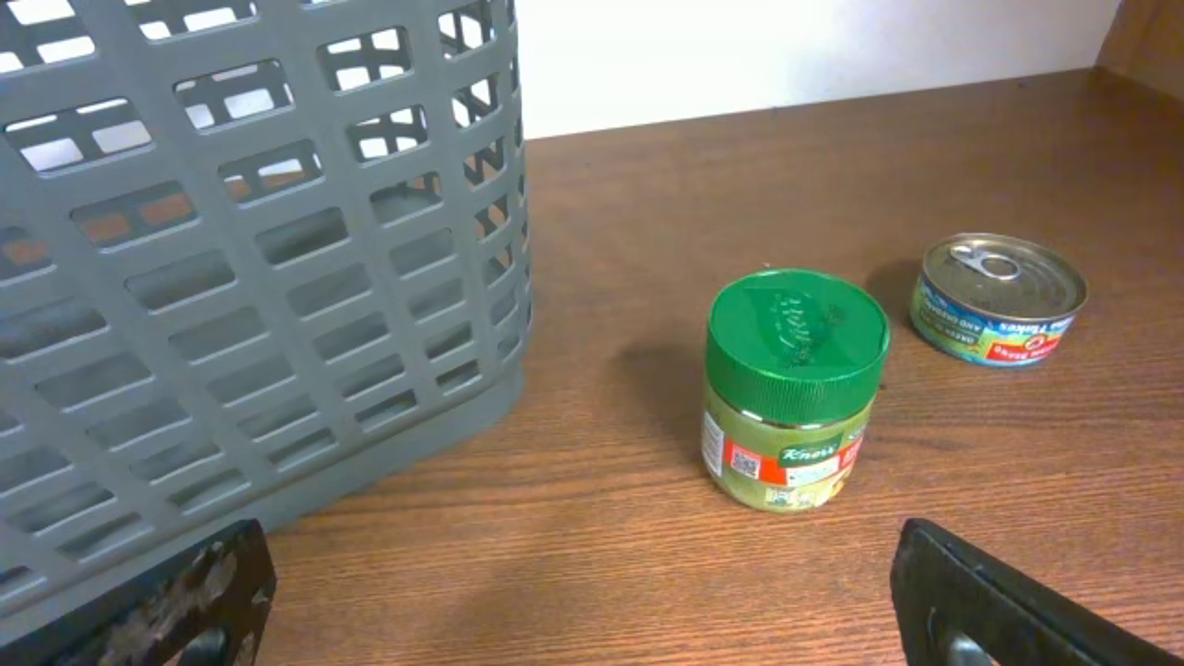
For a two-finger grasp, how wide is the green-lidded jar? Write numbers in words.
six centimetres

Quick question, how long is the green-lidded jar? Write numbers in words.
ten centimetres

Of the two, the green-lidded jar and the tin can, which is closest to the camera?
the green-lidded jar

